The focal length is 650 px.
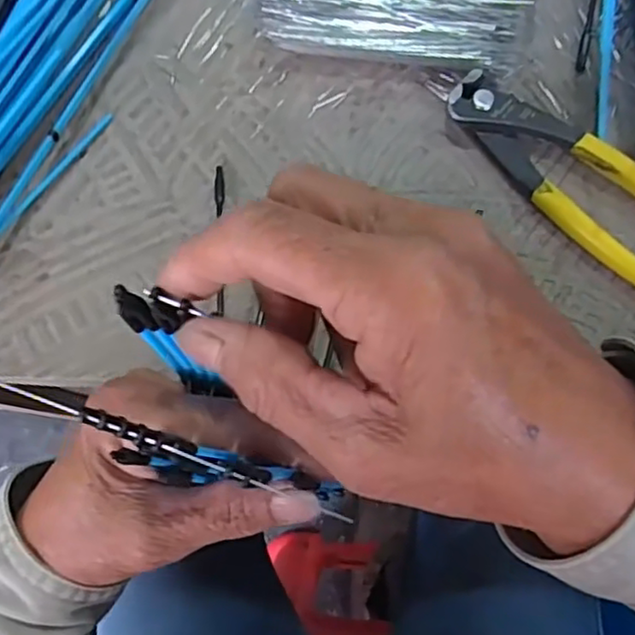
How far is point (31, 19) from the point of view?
324 millimetres

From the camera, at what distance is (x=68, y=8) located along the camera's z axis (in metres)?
0.330

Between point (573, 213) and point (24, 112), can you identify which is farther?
point (24, 112)

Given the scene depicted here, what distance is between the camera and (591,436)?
0.473ft

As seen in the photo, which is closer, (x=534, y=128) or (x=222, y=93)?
(x=534, y=128)

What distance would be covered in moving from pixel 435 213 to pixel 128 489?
0.141 meters

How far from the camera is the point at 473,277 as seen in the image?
142 mm

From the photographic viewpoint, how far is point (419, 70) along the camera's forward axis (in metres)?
0.335

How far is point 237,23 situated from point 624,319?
246 millimetres

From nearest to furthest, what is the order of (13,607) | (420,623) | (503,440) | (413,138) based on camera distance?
1. (503,440)
2. (13,607)
3. (413,138)
4. (420,623)

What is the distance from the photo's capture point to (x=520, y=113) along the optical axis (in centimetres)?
31.0

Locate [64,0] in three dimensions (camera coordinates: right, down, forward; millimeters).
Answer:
(-118, -149, 328)

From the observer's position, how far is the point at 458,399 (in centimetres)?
13.8

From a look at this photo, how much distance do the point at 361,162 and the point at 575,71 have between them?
0.391ft

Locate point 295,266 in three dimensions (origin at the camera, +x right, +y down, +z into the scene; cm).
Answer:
(-0.5, -1.1, 14.5)

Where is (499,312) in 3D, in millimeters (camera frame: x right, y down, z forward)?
(40, -1, 142)

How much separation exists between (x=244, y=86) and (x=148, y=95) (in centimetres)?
4.9

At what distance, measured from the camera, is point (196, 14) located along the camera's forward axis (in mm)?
357

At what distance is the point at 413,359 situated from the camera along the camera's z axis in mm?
136

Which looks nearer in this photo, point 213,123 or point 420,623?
point 213,123

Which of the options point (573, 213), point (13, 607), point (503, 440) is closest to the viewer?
point (503, 440)

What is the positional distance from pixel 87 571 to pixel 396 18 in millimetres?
292
